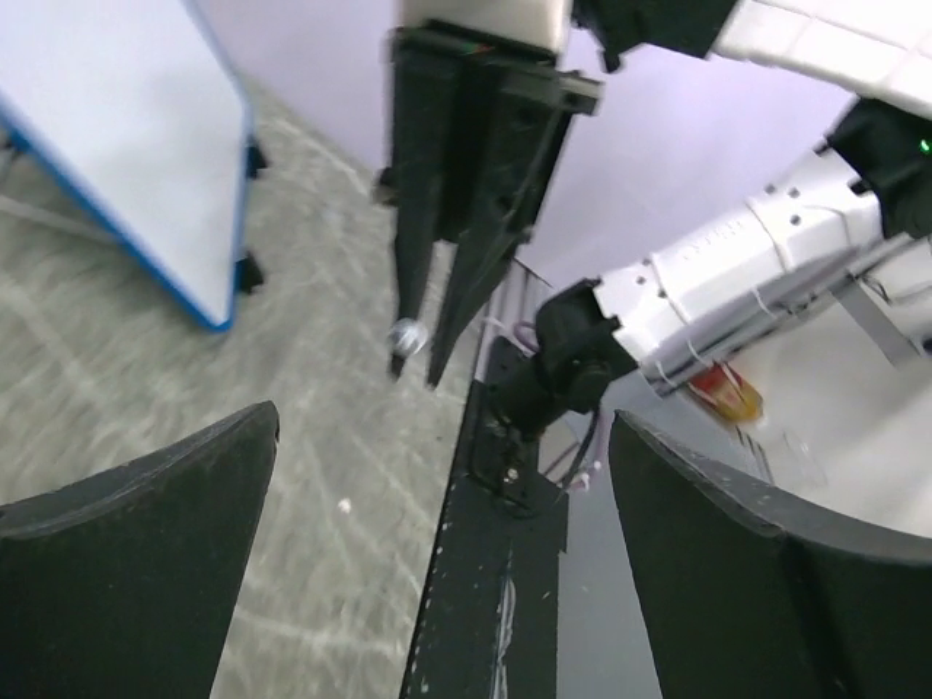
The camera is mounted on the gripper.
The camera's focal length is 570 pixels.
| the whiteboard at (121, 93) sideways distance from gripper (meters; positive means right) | -0.201 |
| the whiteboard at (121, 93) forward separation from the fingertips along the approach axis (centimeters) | 24.9 |
